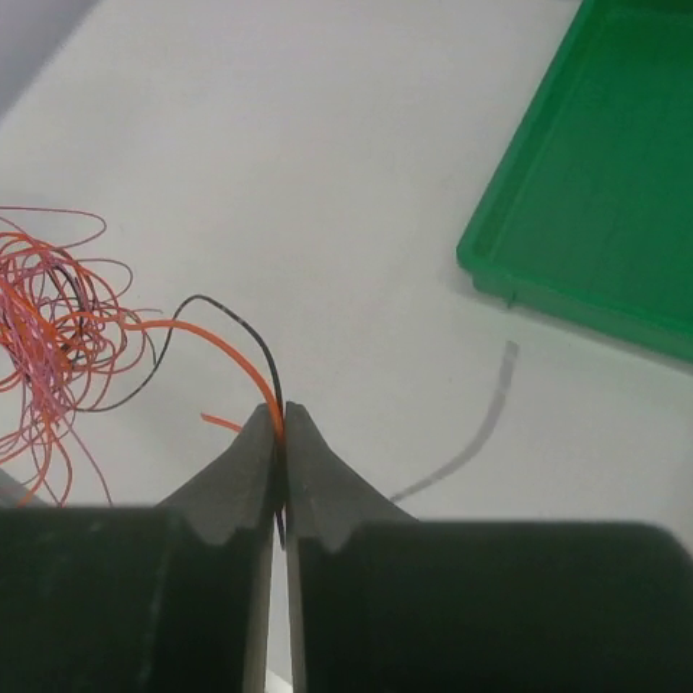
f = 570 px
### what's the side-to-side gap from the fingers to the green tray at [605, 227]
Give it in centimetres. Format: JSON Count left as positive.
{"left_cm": -28}

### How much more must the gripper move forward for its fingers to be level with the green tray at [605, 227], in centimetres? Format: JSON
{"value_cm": 30}

